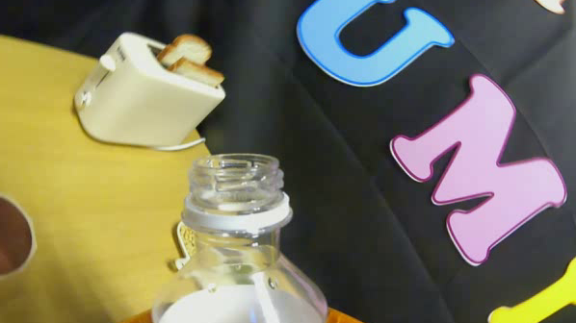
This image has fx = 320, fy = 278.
> Roughly how far is the spot at 377,218 from the spot at 358,219 in the actual scene?
A. 0.01 m B. 0.02 m C. 0.07 m D. 0.04 m
D. 0.04 m
> Let me know the depth of the spot at 146,237.
A. 0.36 m B. 0.64 m C. 0.11 m D. 0.20 m
A. 0.36 m
> For this photo, is the spot at 358,219 or the spot at 162,75 closer to the camera?
A. the spot at 358,219 B. the spot at 162,75
B. the spot at 162,75
